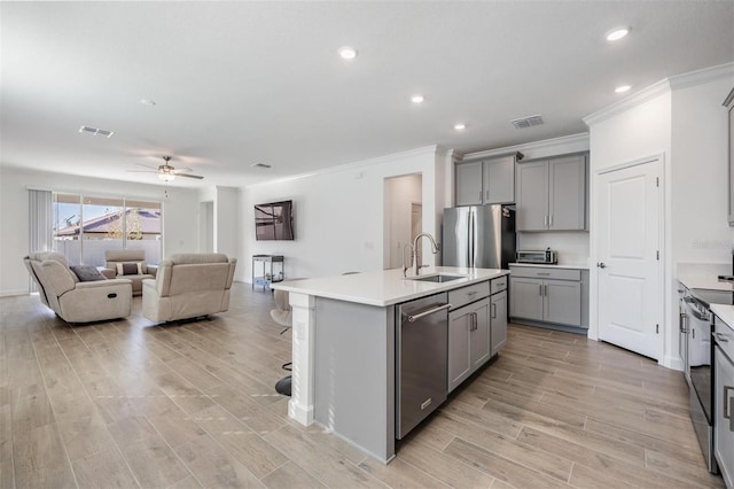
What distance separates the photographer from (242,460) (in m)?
1.75

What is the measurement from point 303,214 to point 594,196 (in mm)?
5501

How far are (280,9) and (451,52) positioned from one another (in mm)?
1313

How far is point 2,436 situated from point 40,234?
7.33 metres

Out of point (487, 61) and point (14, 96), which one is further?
point (14, 96)

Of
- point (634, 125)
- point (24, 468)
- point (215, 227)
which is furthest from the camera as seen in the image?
point (215, 227)

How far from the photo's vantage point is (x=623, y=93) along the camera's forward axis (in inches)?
129

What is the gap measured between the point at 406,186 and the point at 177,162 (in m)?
4.52

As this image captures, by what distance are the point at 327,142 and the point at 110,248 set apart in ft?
22.6

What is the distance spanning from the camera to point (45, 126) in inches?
166

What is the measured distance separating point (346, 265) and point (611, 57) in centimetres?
501

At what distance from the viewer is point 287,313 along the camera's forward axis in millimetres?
2779

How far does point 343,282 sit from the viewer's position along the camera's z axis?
236 cm

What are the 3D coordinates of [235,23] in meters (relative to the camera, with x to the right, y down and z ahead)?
(-0.90, -1.51, 2.20)

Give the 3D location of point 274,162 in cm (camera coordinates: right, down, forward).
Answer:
(-180, -159, 627)

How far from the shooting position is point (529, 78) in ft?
9.74

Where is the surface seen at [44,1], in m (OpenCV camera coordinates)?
(-1.99, -1.49, 1.99)

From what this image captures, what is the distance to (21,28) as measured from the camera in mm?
2238

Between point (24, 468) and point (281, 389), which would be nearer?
point (24, 468)

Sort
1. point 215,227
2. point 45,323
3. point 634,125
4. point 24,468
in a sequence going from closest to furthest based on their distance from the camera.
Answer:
point 24,468, point 634,125, point 45,323, point 215,227

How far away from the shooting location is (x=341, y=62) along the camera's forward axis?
270cm

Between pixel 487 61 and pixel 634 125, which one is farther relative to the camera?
pixel 634 125

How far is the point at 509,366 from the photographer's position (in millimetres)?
3078
